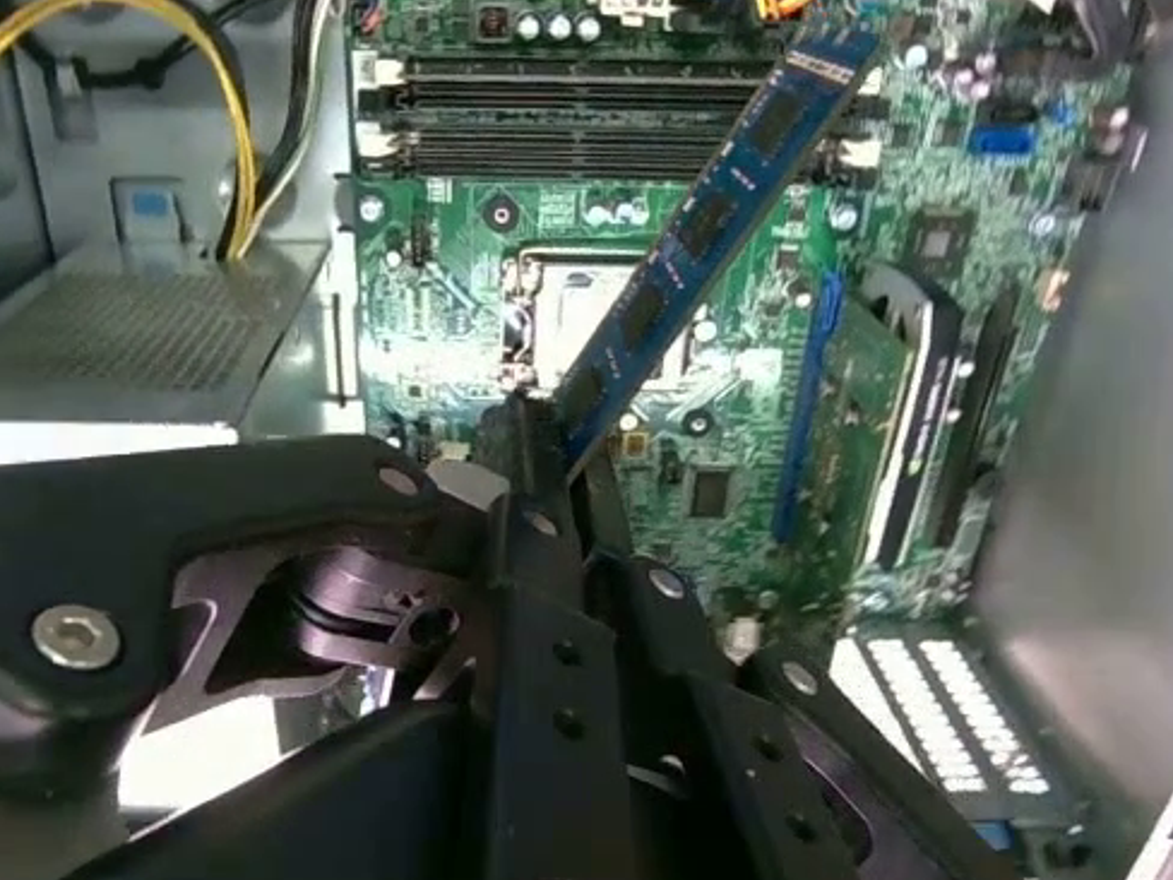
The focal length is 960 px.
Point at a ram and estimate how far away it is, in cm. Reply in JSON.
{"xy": [717, 207], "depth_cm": 14.6}
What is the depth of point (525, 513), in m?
0.128
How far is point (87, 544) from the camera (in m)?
0.082
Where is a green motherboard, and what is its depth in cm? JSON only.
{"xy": [455, 316], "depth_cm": 33.4}
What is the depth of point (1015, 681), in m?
0.358
